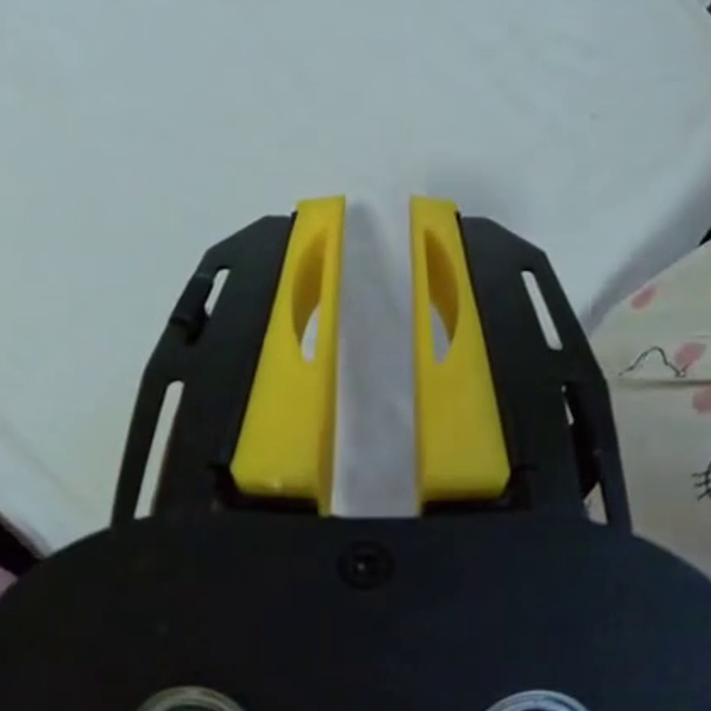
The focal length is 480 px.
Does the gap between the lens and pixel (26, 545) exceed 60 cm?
No.
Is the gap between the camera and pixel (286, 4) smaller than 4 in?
No.
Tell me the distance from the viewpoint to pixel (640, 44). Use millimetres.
Approx. 212 mm.
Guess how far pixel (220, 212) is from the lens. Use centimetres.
Approx. 20.5 cm.
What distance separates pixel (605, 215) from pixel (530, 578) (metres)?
Approx. 0.231 m.
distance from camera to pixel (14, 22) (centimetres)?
Approx. 16.7 cm.
